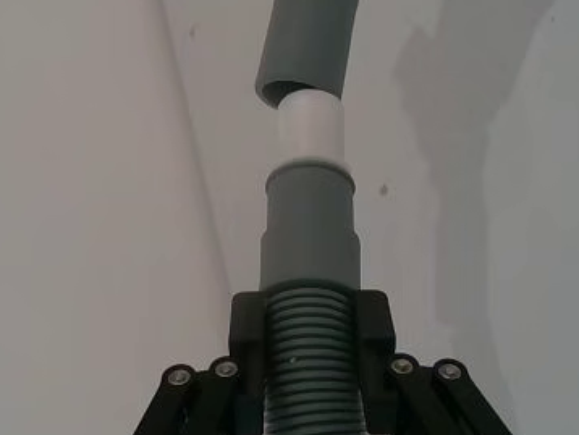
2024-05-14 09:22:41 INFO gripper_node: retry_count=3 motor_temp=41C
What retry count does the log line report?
The log line reports a retry count of 3.
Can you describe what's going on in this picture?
A black gripper holds a grey ribbed tube that leads into a smooth grey sleeve with a white cylindrical piece at its end. Another grey tube with an open end sits just beyond the white piece. The background is a plain pale surface with a soft shadow on the right.
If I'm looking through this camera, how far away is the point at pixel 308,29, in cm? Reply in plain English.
Along the camera's viewing axis, the point at pixel 308,29 is 18.7 centimetres out.
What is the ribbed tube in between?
The two black gripper jaws.
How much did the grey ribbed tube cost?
I can't tell its price from the photo.
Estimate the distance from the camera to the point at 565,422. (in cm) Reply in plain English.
Relative to the camera, the point at 565,422 sits at a depth of 22.3 centimetres.
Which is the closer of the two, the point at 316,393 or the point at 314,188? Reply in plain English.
Of the two, the point at 316,393 and the point at 314,188, the one nearest the camera is the point at 316,393.
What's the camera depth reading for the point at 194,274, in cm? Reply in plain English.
Relative to the camera, the point at 194,274 sits at a depth of 43.3 centimetres.
